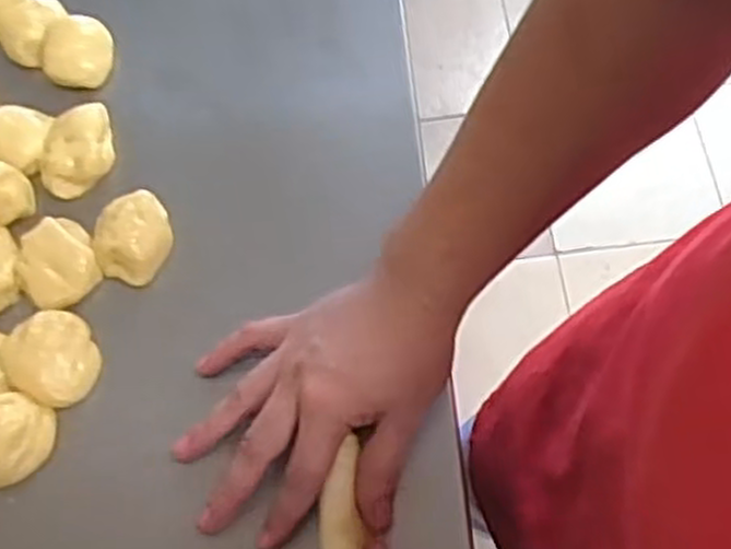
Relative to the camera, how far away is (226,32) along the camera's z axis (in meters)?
0.646

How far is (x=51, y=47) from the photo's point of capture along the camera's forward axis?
598 mm

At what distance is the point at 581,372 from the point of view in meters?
0.511

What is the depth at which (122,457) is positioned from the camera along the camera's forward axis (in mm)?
510

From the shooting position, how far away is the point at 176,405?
1.696ft

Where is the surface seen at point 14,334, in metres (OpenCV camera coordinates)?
(-0.212, 0.036, 0.525)

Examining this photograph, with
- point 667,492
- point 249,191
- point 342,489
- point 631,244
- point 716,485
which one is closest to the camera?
point 716,485

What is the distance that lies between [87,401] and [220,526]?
11.5 centimetres

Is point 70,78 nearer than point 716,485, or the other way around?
point 716,485

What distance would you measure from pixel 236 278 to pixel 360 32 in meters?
0.214

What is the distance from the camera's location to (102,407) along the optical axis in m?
0.520

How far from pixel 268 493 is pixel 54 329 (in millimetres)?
162

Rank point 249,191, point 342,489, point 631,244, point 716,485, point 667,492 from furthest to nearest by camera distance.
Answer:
point 631,244 → point 249,191 → point 342,489 → point 667,492 → point 716,485

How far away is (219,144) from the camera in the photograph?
23.21 inches

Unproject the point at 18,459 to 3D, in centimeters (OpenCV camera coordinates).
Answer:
(-19.6, 10.5, 49.2)

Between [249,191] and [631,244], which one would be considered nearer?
[249,191]

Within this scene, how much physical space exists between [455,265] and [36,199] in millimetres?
298

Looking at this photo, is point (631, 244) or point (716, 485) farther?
point (631, 244)

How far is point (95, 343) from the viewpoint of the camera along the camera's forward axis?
0.532 meters

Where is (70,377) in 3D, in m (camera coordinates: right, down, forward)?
(-0.175, 0.061, 0.515)

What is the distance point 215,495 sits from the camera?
0.477 metres

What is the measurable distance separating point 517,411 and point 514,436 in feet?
0.059

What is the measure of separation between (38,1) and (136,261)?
0.232 meters
